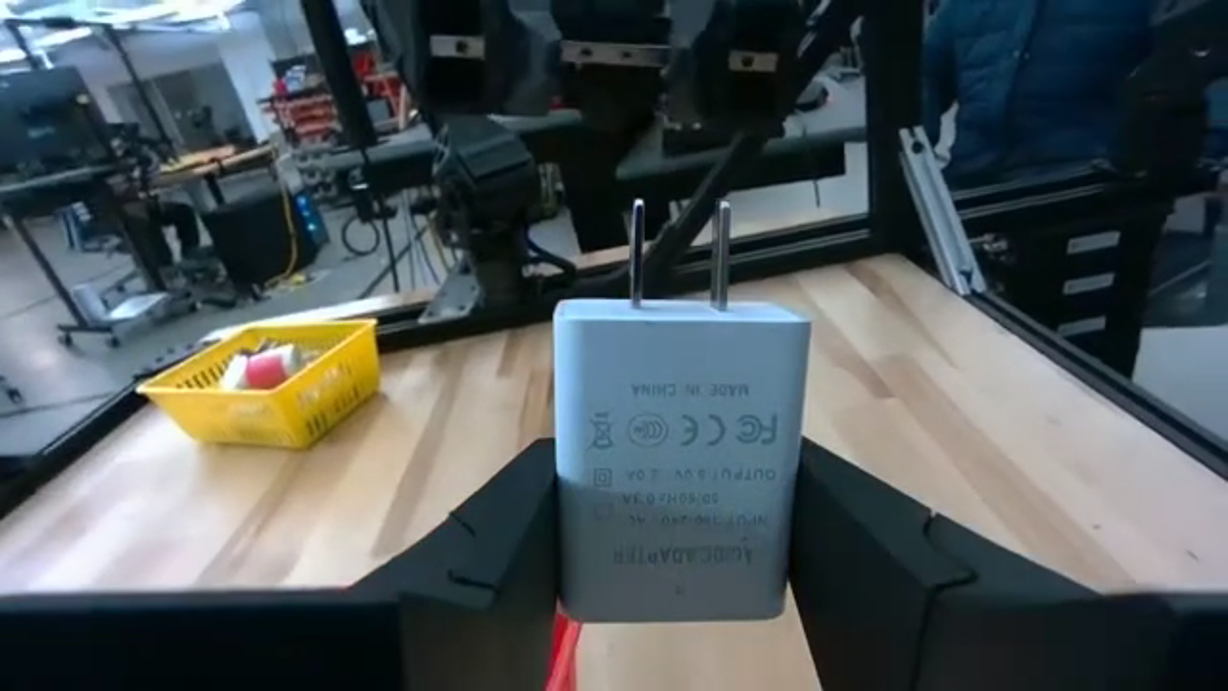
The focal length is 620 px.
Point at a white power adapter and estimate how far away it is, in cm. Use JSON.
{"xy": [680, 371], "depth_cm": 8.5}
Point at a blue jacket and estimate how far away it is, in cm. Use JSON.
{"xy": [1029, 58], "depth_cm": 104.7}
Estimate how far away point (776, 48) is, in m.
0.311
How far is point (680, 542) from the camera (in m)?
0.090
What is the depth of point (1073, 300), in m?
0.570
